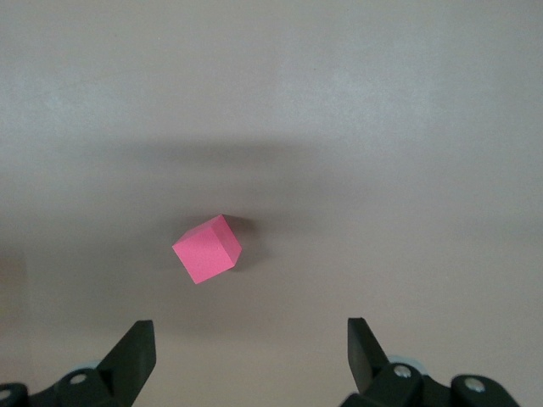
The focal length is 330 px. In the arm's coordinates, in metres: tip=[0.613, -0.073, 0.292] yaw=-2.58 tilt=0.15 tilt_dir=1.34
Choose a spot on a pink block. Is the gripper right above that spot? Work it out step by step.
Pink block: at (208, 249)
Where the gripper would land: (286, 201)
Offset right in the image ~ -0.095 m
Offset up in the image ~ -0.051 m
Image right, in the arm's axes = (cos(yaw), sin(yaw)) = (cos(-2.58), sin(-2.58)) = (-0.846, -0.533)
Image up, in the arm's axes = (-sin(yaw), cos(yaw)) = (0.533, -0.846)
Move = offset right * image right + offset up * image up = -0.095 * (-0.846, -0.533) + (-0.051) * (0.533, -0.846) = (0.053, 0.094) m
Goal = tip + move = (0.613, -0.073) + (0.053, 0.094) = (0.666, 0.021) m
Distance to move = sqrt(0.053**2 + 0.094**2) = 0.108 m
Lined up (within 0.02 m)? 0.108 >= 0.02, so no
